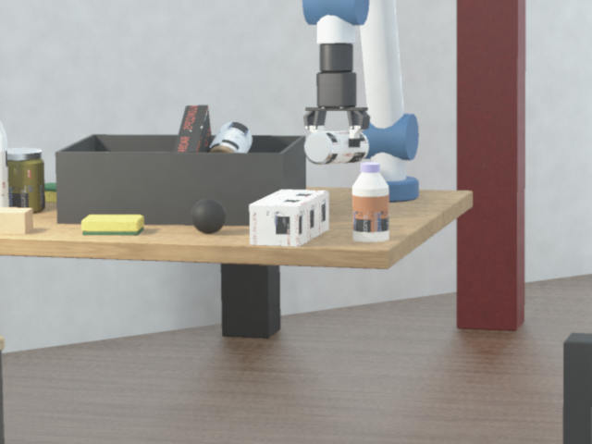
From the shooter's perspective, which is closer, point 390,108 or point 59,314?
point 390,108

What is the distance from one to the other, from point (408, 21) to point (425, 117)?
0.333 meters

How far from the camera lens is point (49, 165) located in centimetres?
688.8

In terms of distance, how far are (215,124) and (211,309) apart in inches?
23.37

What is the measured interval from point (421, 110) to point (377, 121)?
368.5cm

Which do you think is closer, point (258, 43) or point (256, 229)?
point (256, 229)

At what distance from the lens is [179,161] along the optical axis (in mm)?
3716

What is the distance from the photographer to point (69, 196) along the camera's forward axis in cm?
375.2

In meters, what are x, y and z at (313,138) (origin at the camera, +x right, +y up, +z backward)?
(0.028, 0.135, -3.675)

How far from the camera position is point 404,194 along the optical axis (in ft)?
13.014

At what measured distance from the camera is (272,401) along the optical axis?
20.338 ft

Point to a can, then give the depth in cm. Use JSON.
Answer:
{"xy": [334, 148], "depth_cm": 366.6}

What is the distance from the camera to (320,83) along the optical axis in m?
3.717

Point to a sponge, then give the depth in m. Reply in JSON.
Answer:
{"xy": [113, 225], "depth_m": 3.630}

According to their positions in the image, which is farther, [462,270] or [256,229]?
[462,270]

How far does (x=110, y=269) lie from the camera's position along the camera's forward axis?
7.047 m

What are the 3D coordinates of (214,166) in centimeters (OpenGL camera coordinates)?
(-13.4, 9.1, -370.9)

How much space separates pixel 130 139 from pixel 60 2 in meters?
2.936

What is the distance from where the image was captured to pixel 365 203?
353.3 centimetres
